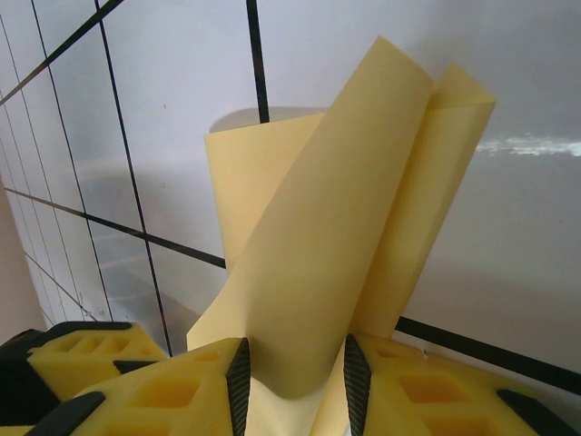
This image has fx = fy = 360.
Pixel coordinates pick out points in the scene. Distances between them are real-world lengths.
what is distance between the spot at (86,286) and the spot at (479,362)
No need to be exact. Reply in plain English.
=> 31 cm
Quick one: the spot at (322,92) nearer the lens than the spot at (81,64)?
=> yes
Let me know the depth of the spot at (116,171). No need to be exact. Reply in plain English.
=> Close to 18 cm.
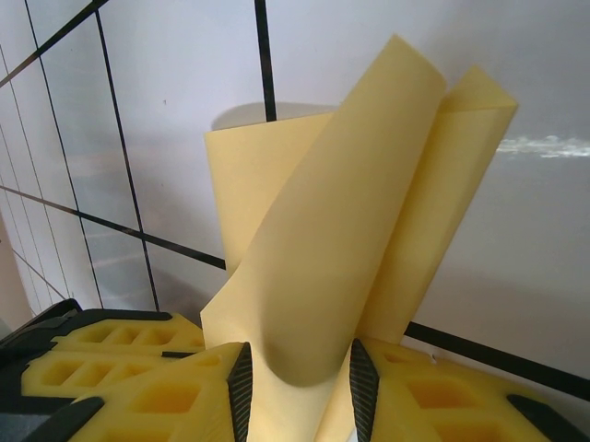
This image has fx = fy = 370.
what is distance between the spot at (466,313) and the spot at (102,272)
No need to be exact. Reply in plain English.
=> 23 cm
Quick one: the spot at (52,190) nearer the lens than the spot at (142,244)?
=> no
Let me know the depth of the spot at (62,224). No need to be exact. Reply in plain English.
=> Close to 28 cm.
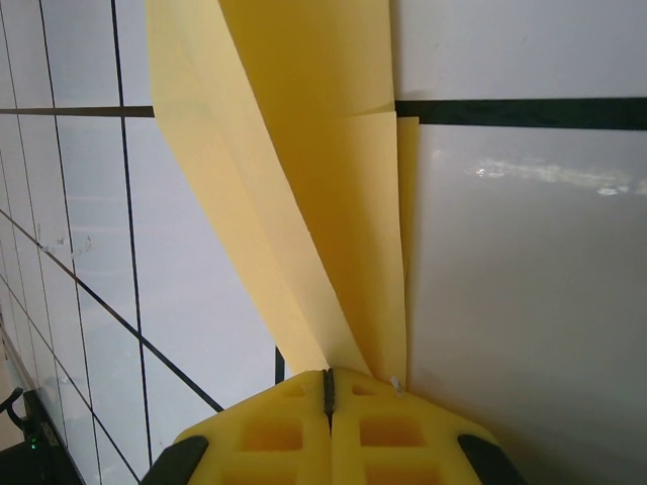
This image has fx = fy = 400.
what is distance between the spot at (472,199) and the spot at (269,378)
No need to be exact. Reply in plain English.
=> 8 cm
Quick one: the spot at (155,182) nearer the lens than the spot at (535,413)?
=> no
Let me know the depth of the spot at (345,40). No need to be exact. Reply in plain English.
=> Close to 7 cm.
